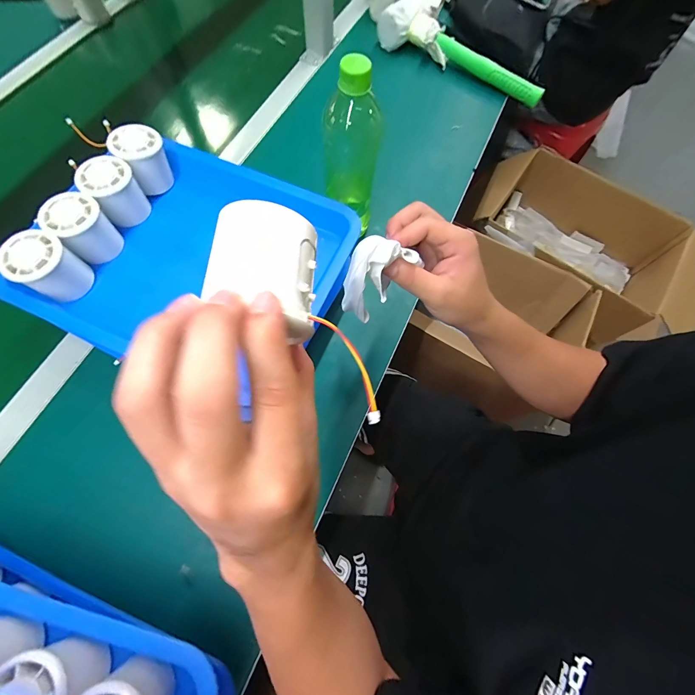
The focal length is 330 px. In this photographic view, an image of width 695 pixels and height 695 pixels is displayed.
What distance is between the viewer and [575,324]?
3.012 ft

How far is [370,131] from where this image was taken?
0.358 m

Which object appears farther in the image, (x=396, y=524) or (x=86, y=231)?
(x=396, y=524)

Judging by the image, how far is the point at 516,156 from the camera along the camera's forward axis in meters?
1.121

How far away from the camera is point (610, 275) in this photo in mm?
1108

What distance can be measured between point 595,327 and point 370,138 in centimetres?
92.0

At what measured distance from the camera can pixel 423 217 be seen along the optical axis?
27.7 cm

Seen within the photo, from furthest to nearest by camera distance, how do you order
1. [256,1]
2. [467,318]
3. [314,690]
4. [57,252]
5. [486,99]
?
[256,1] → [486,99] → [57,252] → [467,318] → [314,690]

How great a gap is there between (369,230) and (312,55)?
397mm

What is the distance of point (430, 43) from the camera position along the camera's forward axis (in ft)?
2.041

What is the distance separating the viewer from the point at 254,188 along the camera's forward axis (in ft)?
1.359

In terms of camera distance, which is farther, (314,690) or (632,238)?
(632,238)

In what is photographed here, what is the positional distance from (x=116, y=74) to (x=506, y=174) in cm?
117.1

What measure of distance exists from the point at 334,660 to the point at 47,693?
188mm

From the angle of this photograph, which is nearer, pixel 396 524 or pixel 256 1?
pixel 396 524

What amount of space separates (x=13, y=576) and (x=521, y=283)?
1.077 m

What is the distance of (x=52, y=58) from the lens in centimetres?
67.7

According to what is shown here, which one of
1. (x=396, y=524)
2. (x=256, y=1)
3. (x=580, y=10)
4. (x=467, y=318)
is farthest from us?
(x=580, y=10)

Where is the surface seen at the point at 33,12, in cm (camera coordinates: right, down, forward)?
(-60.5, -64.6, 63.3)

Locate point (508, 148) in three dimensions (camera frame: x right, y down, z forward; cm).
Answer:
(55.8, -69.2, 114.0)

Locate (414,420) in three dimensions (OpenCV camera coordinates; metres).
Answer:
(0.123, 0.133, 0.601)

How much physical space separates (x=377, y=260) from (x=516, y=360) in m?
0.200

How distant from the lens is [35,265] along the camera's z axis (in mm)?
319
